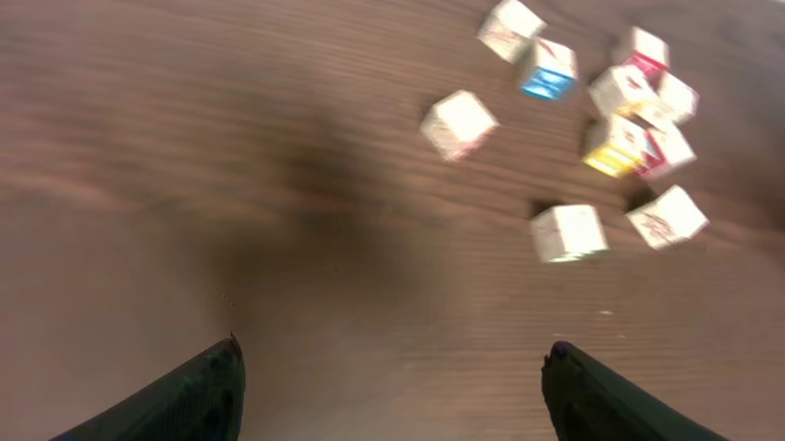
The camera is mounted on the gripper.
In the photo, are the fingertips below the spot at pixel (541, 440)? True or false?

false

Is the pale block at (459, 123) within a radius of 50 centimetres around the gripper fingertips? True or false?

true

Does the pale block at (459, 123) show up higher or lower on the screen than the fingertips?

higher

